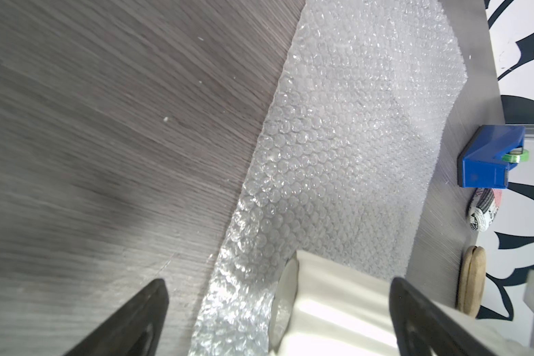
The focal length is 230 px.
| hand lateral shift for the bubble wrap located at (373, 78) | 4 inches right |
| approach-axis distance from the jaw tips to the bubble wrap | 7 inches |
| gripper-frame up/down to the bubble wrap | 2 inches up |
